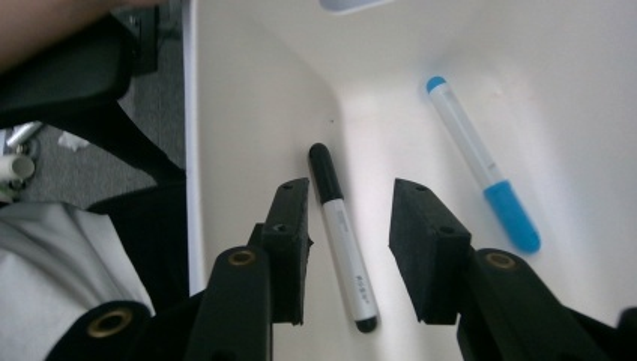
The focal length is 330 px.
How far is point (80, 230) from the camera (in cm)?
36.9
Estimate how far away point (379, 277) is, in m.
0.223
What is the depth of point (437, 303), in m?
0.076
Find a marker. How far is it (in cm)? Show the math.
Position in the image: (347, 259)
Edges: (312, 146), (370, 330)
Span in pixels = sqrt((370 - 312)^2 + (330 - 146)^2) = 193 px
Real span ≈ 13.2 cm
Distance from the camera = focal length * real span / span in pixels = 330 * 13.2 / 193 = 22.6 cm
